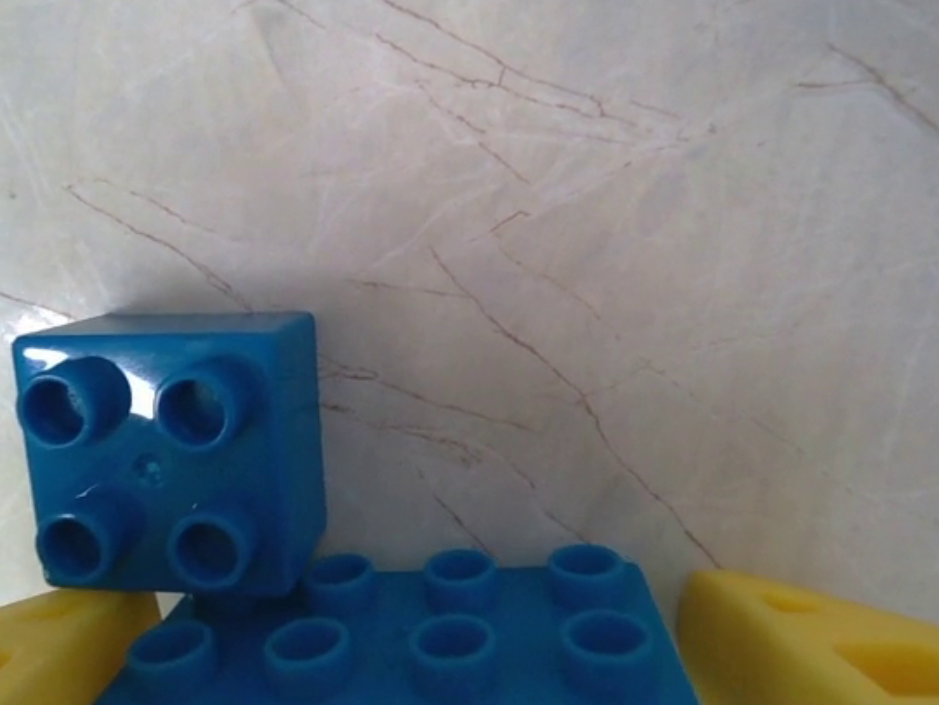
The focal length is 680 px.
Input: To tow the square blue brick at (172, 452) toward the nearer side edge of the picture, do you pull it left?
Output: yes
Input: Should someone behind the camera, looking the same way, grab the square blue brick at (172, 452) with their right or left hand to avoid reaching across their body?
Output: left
